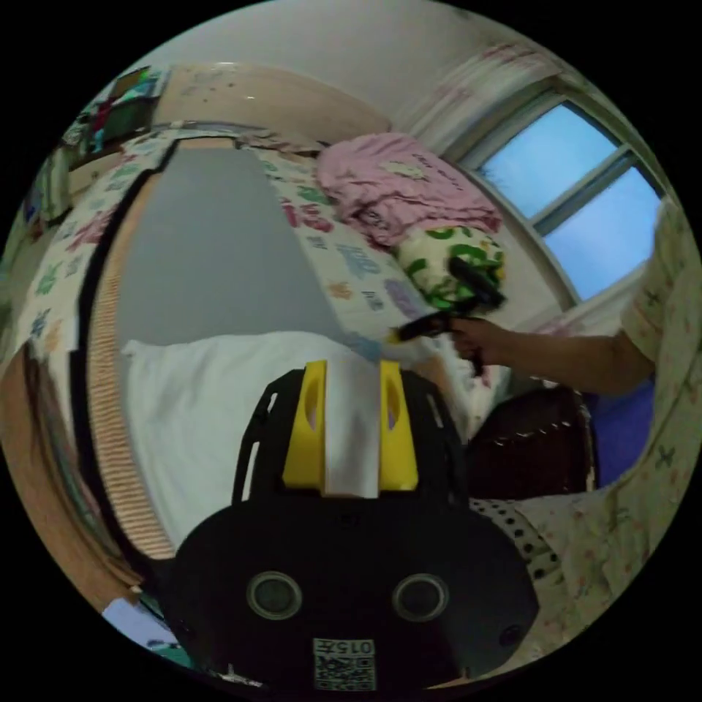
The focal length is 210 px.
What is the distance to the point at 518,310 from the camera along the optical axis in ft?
4.035

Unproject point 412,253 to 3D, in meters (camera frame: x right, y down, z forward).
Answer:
(0.285, -0.505, 0.891)

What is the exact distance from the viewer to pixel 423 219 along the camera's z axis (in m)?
0.866

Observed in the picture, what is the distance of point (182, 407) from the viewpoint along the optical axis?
0.289 meters

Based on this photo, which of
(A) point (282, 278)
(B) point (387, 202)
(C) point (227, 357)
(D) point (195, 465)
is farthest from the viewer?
(B) point (387, 202)

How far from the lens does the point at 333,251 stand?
716 mm

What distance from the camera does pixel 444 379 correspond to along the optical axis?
73.6cm

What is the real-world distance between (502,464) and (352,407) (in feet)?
2.361

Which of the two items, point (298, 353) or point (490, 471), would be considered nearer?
point (298, 353)

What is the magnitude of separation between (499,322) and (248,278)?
1.693 meters

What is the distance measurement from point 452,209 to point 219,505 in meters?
1.455

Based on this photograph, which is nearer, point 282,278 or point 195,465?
point 195,465

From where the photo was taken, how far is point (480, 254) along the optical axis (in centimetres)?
87.1

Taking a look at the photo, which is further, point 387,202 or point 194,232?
point 387,202

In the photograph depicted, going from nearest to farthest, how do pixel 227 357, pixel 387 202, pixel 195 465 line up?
pixel 195 465
pixel 227 357
pixel 387 202

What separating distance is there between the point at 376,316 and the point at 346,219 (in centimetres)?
57.4

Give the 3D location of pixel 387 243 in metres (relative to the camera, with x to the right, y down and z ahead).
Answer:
(0.171, -0.573, 0.927)

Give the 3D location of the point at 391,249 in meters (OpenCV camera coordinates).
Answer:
(0.200, -0.564, 0.969)

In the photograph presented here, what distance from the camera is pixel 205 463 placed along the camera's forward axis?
27.6cm

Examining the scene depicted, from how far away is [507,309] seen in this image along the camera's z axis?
1.302m

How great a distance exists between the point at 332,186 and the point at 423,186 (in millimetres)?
503

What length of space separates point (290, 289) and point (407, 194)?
2.708 feet

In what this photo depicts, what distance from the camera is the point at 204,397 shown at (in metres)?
0.319
